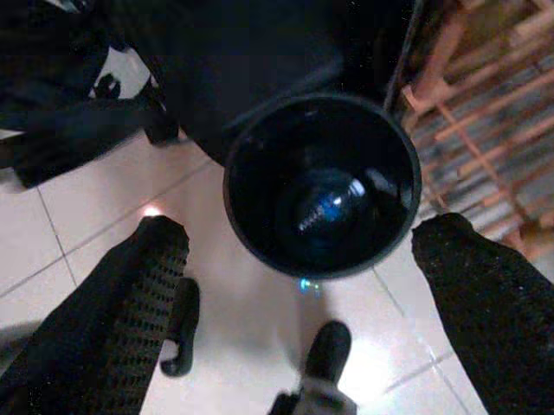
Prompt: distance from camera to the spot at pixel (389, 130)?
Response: 425 mm

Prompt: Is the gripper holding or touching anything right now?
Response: It doesn't appear to be gripping anything; the dark round container sits between its open fingers.

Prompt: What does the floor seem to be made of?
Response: Pale, shiny tiles

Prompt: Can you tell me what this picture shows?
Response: A dark, round, open container is seen from above between two black textured gripper fingers, with a pale tiled floor, dark shoes and an orange-brown slatted rack around it.

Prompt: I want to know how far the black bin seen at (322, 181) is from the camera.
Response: 635 mm

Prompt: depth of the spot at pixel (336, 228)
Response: 617 mm

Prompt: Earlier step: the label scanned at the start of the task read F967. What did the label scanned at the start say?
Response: F967

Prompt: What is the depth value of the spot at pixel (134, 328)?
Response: 70 mm

